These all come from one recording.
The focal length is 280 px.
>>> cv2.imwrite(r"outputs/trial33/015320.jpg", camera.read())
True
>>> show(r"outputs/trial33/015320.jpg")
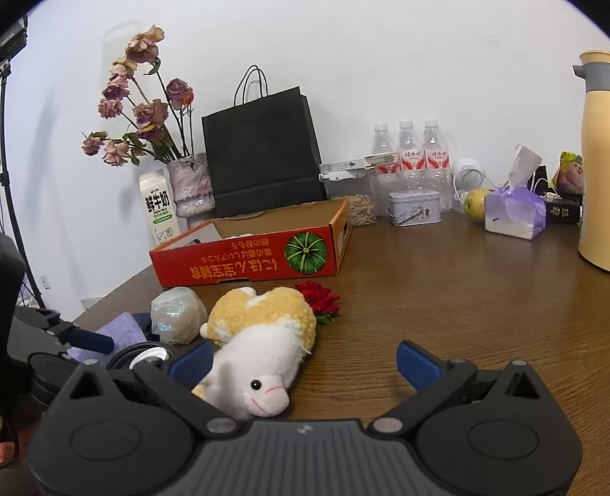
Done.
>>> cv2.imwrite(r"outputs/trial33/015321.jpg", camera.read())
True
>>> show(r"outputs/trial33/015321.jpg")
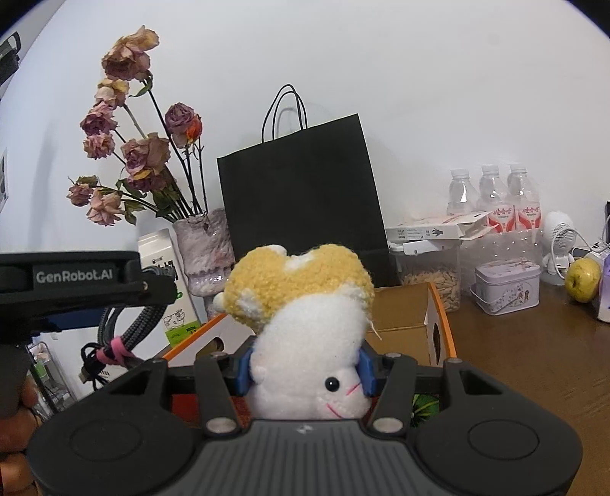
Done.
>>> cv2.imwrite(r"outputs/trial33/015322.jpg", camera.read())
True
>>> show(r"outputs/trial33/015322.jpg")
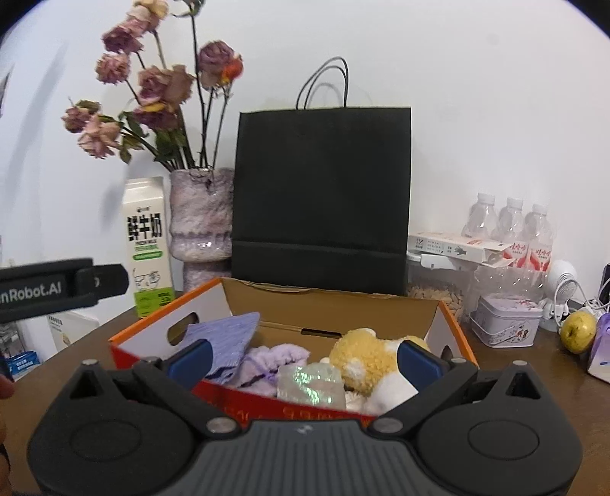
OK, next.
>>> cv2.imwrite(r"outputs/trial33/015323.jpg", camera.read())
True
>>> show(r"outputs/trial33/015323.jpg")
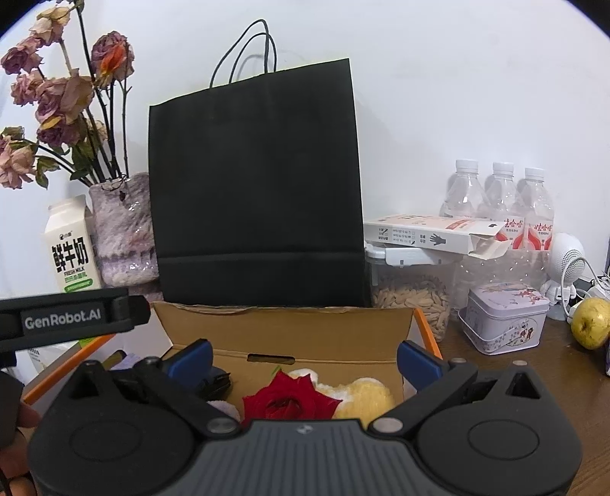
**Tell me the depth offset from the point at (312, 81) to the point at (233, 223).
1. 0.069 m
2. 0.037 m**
1. 0.069 m

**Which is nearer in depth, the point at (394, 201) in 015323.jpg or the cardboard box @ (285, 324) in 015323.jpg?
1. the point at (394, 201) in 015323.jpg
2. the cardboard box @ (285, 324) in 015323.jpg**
2. the cardboard box @ (285, 324) in 015323.jpg

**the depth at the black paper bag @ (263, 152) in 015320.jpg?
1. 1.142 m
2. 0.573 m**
2. 0.573 m

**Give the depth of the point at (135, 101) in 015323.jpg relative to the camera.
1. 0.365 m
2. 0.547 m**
1. 0.365 m

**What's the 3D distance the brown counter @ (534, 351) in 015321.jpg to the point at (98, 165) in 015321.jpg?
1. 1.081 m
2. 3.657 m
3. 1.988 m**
1. 1.081 m

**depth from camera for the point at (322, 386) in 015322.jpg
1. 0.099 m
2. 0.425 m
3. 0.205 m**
3. 0.205 m

